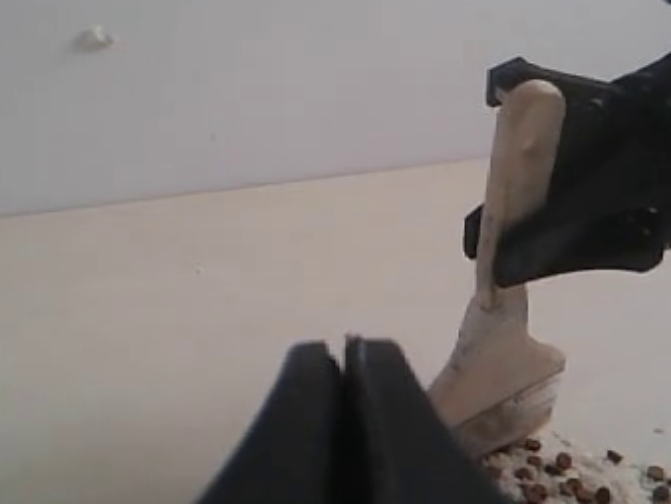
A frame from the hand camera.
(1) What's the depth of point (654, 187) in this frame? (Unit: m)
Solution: 0.329
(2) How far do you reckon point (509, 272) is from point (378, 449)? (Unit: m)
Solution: 0.254
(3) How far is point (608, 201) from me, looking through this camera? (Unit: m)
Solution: 0.329
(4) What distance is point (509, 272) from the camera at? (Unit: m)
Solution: 0.339
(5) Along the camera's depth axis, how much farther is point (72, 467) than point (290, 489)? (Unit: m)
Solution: 0.376
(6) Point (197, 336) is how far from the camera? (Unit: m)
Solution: 0.564
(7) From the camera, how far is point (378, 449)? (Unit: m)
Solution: 0.092
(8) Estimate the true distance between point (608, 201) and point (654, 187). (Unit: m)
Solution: 0.016
